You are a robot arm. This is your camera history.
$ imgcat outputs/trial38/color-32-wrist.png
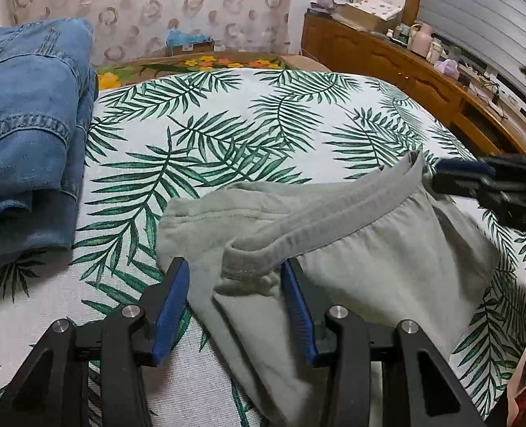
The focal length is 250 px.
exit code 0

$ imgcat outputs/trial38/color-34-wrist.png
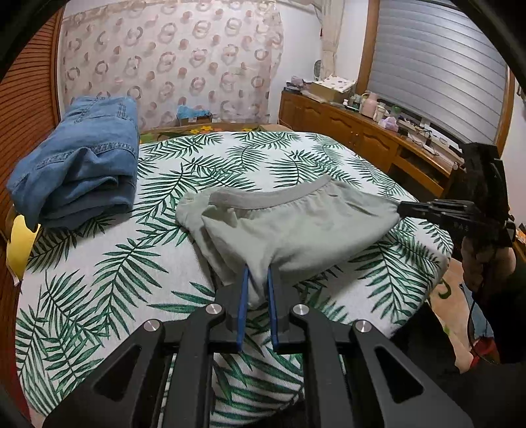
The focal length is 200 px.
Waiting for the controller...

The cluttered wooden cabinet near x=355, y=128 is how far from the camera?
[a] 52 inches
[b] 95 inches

a

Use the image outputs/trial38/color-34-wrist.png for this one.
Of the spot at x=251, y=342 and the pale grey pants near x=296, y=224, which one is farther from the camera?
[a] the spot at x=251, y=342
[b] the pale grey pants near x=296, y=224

b

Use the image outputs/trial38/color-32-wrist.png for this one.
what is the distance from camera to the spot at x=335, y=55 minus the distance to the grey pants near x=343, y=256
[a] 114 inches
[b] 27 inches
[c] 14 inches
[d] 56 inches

d

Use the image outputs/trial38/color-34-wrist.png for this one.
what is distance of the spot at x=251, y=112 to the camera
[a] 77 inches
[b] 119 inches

a

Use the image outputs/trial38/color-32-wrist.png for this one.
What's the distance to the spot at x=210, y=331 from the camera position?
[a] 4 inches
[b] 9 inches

a

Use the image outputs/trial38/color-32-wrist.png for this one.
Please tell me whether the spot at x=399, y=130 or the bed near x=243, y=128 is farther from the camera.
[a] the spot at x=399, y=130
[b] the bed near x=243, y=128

a

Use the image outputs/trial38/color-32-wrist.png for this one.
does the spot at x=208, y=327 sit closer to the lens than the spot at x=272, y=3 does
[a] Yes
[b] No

a

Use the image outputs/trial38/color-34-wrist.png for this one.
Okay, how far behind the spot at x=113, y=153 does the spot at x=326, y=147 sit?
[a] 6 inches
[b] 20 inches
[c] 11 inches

c

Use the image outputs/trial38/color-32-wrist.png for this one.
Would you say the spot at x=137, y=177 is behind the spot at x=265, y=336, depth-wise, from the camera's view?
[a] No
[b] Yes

b

